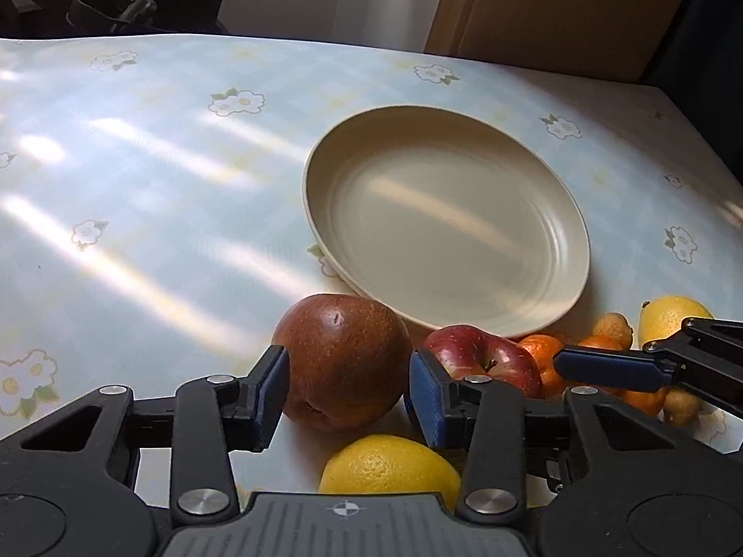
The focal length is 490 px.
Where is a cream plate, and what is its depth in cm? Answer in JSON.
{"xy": [448, 217], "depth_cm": 32.2}
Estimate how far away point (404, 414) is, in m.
0.23
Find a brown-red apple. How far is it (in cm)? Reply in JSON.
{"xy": [342, 359], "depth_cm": 18.5}
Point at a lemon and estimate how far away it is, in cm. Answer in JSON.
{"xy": [388, 467], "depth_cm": 16.8}
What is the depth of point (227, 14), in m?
0.99
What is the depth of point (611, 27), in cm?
50.6
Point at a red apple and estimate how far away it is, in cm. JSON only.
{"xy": [477, 354], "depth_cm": 20.5}
